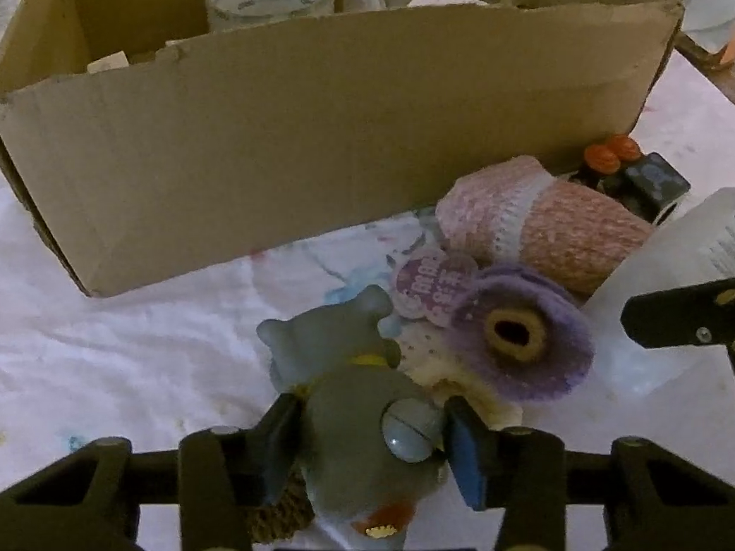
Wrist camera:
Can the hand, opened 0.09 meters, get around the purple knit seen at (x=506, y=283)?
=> Yes
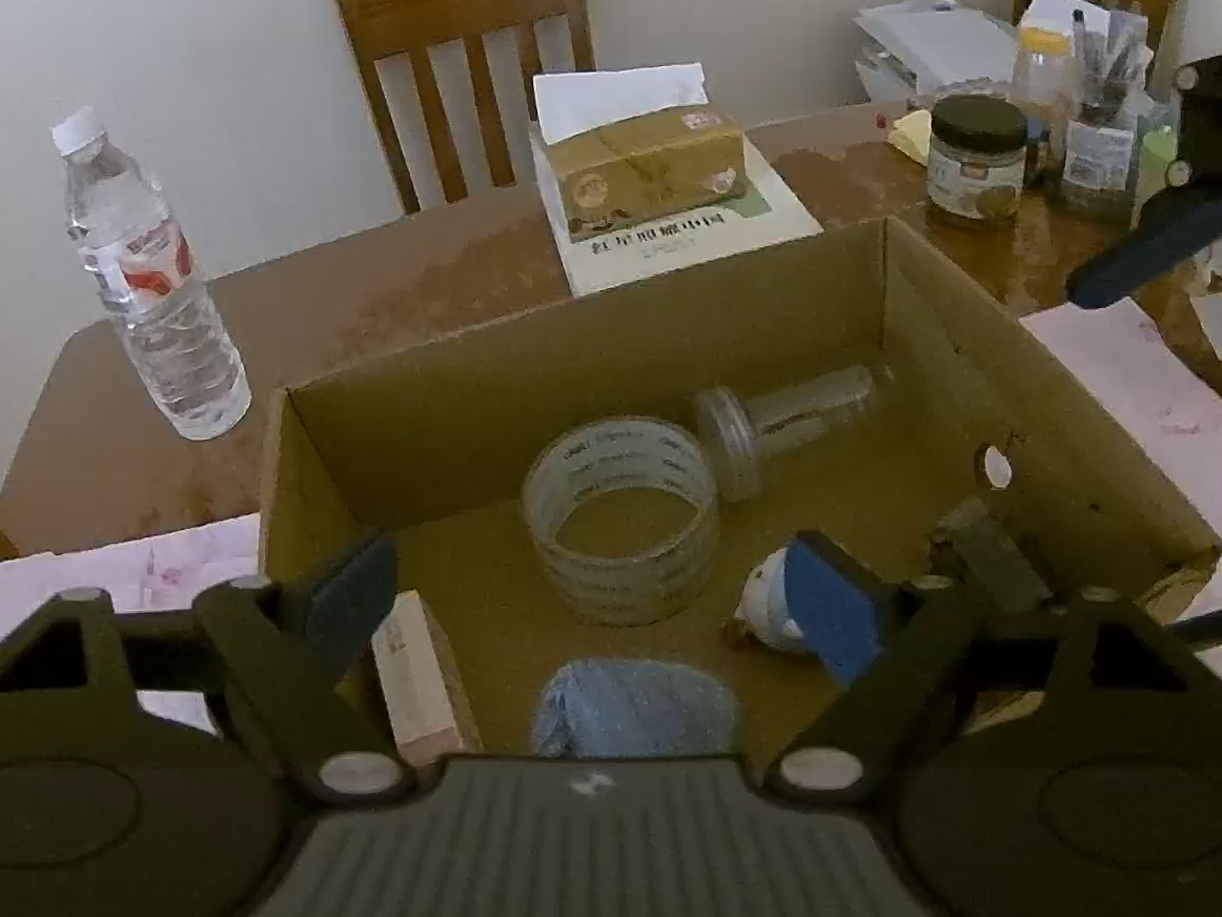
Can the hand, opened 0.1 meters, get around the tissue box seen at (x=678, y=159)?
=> Yes
